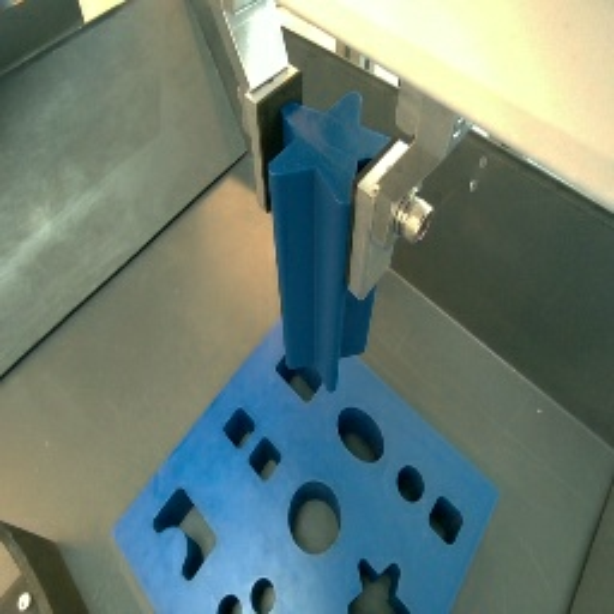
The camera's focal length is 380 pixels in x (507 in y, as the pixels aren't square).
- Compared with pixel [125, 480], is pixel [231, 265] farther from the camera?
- Yes.
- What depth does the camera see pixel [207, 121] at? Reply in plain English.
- Pixel [207, 121] sits about 543 millimeters away.
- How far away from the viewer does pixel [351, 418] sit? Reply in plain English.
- That's 362 millimeters.
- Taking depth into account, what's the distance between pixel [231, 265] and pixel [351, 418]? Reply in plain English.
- About 224 millimeters.
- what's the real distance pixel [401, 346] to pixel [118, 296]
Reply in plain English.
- Best guess: 354 millimeters.
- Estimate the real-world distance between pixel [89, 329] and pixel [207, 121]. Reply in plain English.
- Looks like 270 millimeters.
